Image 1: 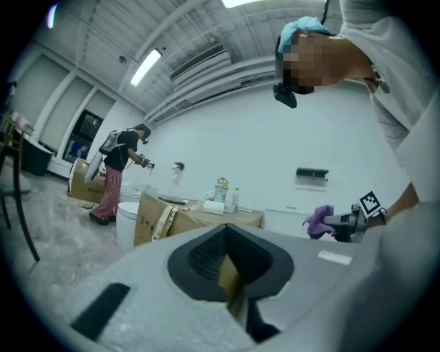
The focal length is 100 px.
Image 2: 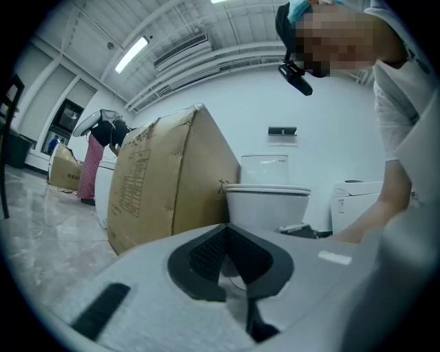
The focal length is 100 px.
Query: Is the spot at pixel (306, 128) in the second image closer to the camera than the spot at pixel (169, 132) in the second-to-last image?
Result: Yes
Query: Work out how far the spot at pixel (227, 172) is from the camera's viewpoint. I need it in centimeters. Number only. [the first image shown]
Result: 127.7
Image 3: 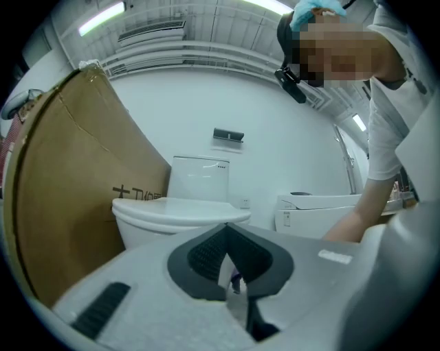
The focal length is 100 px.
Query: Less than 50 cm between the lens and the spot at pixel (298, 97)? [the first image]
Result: No
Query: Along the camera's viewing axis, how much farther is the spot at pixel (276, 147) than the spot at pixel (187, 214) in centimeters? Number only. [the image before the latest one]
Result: 74.9
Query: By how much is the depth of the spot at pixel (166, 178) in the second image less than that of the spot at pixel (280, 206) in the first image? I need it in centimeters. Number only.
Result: 65.5
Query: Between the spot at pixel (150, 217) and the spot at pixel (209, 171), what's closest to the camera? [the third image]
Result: spot at pixel (150, 217)
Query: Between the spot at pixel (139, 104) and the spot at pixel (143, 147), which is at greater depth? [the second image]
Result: spot at pixel (139, 104)
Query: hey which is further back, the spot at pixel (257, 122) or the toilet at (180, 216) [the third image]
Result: spot at pixel (257, 122)
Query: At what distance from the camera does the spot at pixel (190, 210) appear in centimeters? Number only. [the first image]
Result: 41.8
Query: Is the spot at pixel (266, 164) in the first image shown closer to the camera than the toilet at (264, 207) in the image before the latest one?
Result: No
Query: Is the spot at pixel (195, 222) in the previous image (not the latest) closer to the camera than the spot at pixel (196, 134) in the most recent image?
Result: Yes
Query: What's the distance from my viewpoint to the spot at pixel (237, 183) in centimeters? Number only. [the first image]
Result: 117.3
